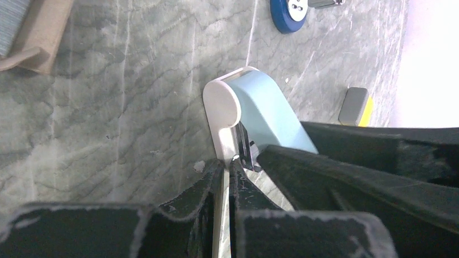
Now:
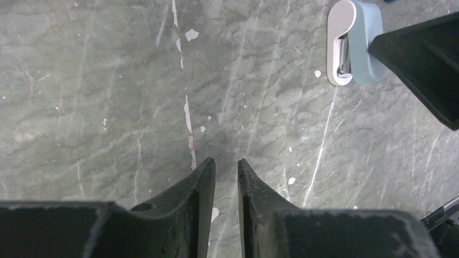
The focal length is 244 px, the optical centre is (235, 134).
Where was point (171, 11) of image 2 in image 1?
out of view
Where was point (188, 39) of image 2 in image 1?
out of view
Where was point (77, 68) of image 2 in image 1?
out of view
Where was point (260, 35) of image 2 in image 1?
[72, 166]
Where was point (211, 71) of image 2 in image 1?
out of view
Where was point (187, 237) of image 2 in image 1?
on the gripper
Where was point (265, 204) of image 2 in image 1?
on the gripper
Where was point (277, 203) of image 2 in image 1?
on the gripper
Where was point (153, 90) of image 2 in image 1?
out of view
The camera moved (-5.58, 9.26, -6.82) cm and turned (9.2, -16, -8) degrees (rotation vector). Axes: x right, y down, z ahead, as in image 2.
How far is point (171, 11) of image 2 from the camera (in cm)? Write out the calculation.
Same point in image 1: out of view, so can't triangulate
Depth by eye ≈ 14.3 cm
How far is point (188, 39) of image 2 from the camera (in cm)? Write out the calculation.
Same point in image 1: out of view, so can't triangulate
Depth by eye ≈ 15.0 cm
